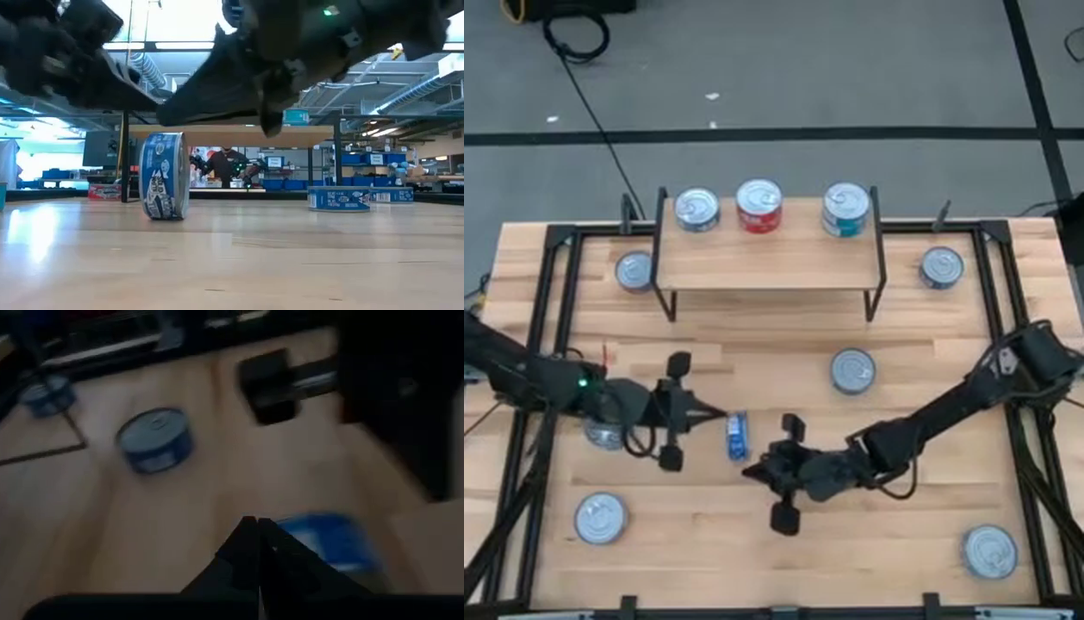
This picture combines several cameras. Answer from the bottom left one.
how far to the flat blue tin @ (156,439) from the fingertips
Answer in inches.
9.6in

